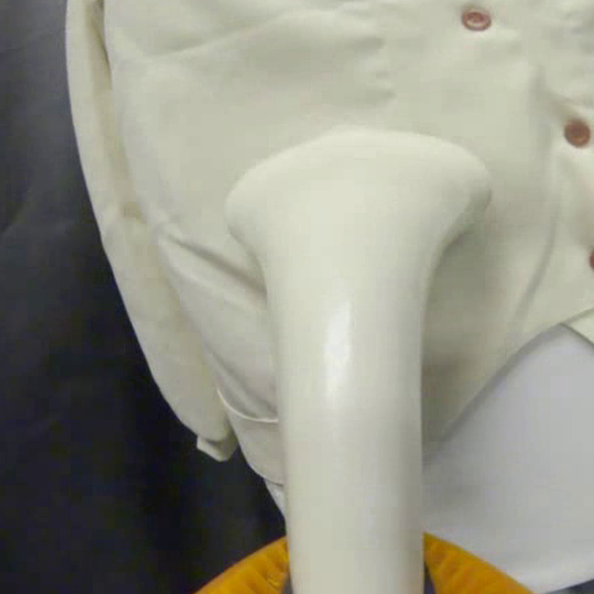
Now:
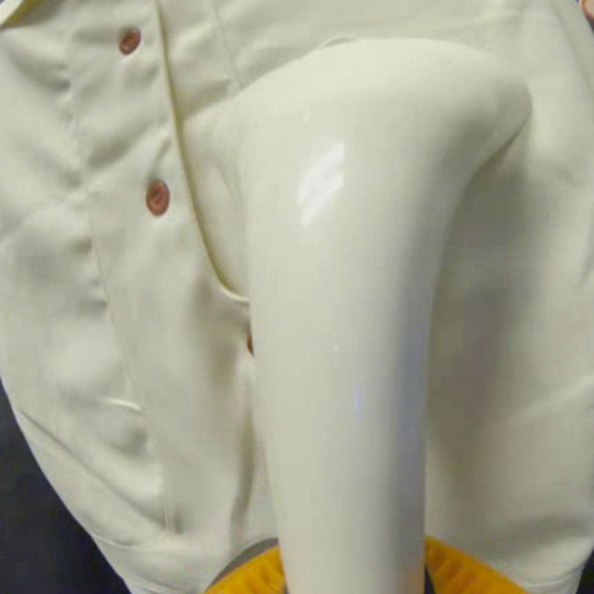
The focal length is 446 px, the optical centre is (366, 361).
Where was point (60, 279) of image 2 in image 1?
[319, 71]
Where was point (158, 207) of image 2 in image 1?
[480, 25]
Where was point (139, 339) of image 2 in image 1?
[442, 130]
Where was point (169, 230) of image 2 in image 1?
[495, 43]
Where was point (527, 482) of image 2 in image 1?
out of view
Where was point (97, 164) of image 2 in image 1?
out of view
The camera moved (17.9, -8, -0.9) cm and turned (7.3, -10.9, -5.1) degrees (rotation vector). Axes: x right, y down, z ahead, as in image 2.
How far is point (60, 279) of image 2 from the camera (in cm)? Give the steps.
In image 1: (319, 71)
Lens distortion: too large to triangulate
Depth by eye ~ 18.5 cm
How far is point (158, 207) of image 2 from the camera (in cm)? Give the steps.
In image 1: (480, 25)
Lens distortion: too large to triangulate
Depth by eye ~ 15.8 cm
